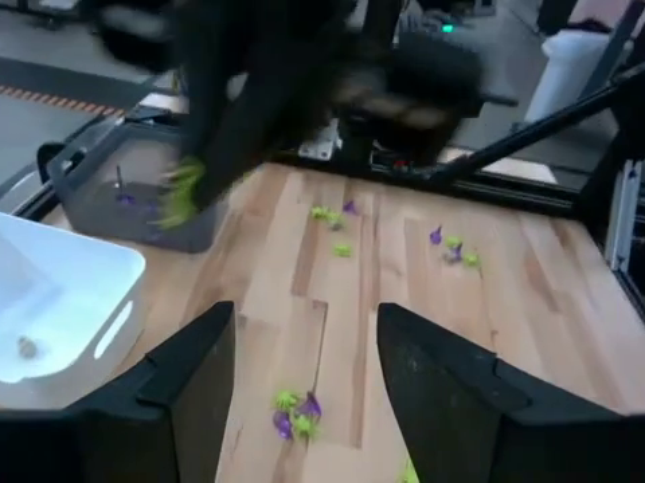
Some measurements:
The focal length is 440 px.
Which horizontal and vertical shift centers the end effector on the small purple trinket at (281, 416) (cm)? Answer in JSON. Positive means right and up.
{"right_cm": 0.0, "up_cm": -20.4}
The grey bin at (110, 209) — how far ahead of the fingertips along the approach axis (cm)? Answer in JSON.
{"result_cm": 37.5}
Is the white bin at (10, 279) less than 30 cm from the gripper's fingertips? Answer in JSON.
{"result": false}
